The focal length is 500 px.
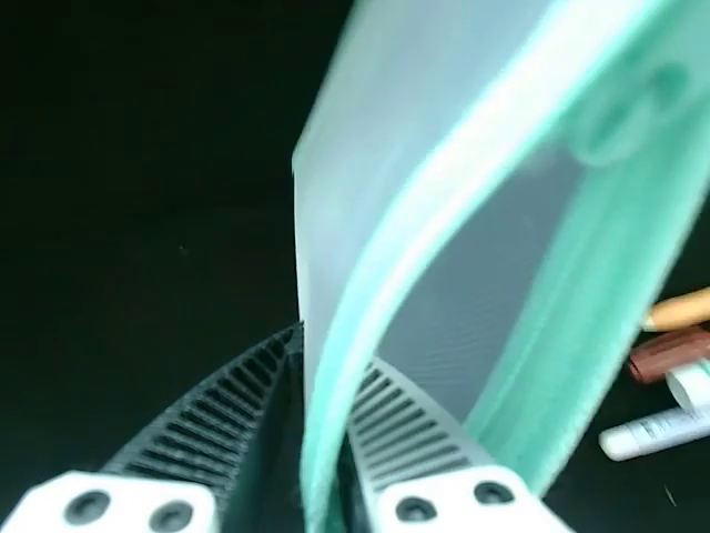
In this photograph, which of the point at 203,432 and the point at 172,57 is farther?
the point at 172,57

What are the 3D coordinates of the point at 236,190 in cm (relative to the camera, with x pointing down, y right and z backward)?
(-3.5, -5.9, -25.1)

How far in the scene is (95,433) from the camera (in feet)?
0.898

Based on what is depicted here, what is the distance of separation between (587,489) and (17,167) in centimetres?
33.3

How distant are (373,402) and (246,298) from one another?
6.52 inches

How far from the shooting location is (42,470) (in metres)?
0.279

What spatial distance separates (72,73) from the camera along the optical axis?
25.4cm

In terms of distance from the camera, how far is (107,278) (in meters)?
0.263

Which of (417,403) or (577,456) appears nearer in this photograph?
(417,403)

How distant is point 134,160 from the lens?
0.255m

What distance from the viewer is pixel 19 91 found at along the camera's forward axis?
25.9 centimetres

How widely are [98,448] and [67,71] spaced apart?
0.653 ft

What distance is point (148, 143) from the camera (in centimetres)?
25.3

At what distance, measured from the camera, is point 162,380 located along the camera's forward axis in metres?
0.265

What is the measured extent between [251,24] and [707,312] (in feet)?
0.830

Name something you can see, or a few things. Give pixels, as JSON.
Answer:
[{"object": "pouch", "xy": [422, 146]}]

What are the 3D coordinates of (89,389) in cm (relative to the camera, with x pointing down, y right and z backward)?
(6.9, -14.3, -27.1)
